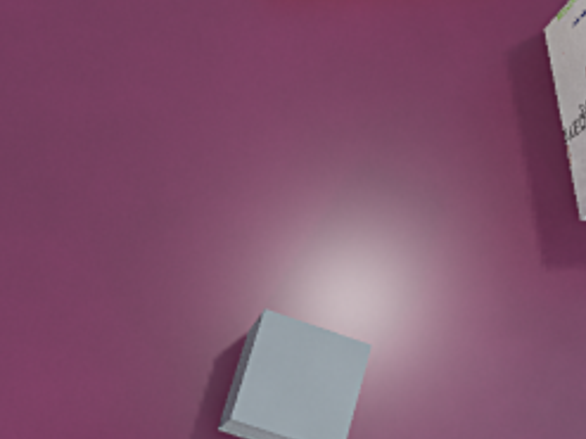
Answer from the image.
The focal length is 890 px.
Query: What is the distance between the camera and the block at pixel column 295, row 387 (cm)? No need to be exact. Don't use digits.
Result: twenty-three centimetres
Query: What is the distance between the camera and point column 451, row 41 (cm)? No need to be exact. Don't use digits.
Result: thirty centimetres
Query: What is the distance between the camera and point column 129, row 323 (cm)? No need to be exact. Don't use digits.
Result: twenty-five centimetres
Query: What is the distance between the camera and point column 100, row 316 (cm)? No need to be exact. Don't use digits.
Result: twenty-five centimetres
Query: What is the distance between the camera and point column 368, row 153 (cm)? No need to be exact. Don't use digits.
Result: twenty-nine centimetres
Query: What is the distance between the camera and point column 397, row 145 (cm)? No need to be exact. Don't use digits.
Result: twenty-nine centimetres
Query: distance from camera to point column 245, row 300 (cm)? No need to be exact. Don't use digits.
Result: twenty-six centimetres
